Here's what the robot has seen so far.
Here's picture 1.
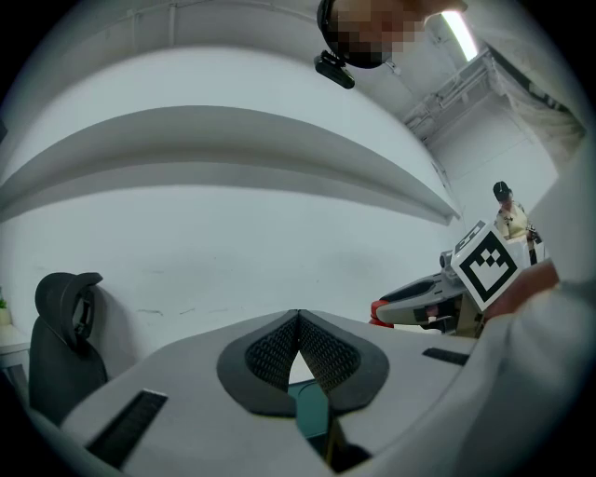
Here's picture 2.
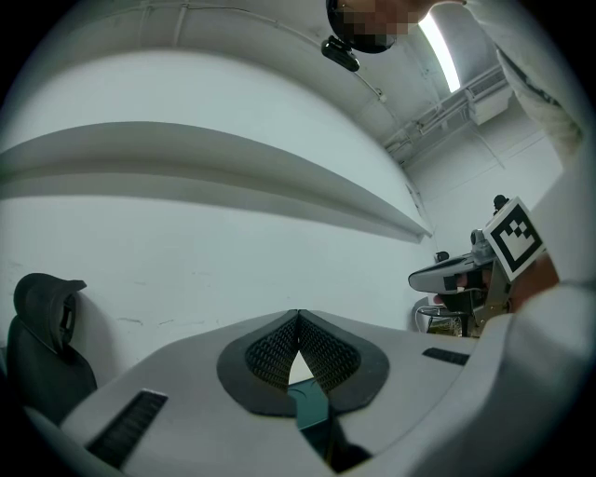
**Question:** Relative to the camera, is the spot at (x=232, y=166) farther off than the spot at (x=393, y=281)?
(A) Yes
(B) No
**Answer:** B

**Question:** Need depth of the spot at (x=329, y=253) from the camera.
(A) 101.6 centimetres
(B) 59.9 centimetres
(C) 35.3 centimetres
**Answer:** B

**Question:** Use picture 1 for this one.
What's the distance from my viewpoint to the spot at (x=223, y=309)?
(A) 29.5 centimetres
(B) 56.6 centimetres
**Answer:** A

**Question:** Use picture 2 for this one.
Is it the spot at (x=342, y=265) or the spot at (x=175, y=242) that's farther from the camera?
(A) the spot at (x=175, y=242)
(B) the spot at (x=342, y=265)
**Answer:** B

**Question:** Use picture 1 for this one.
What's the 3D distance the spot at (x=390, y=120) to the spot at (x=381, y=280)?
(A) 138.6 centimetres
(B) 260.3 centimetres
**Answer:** A

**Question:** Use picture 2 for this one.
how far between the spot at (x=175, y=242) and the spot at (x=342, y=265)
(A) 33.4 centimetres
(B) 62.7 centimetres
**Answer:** B

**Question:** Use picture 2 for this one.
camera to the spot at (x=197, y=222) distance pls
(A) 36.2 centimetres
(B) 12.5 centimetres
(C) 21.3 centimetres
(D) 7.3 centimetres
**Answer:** A

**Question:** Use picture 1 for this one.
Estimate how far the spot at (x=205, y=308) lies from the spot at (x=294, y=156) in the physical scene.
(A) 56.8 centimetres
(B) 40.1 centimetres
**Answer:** A

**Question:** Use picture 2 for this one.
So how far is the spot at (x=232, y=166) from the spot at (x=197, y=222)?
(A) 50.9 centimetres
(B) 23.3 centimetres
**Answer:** B

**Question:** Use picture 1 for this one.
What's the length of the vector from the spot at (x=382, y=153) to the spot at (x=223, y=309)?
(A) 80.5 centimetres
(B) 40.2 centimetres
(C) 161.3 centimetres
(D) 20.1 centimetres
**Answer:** A

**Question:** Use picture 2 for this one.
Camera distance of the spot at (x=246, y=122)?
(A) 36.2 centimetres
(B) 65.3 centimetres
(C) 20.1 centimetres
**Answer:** A

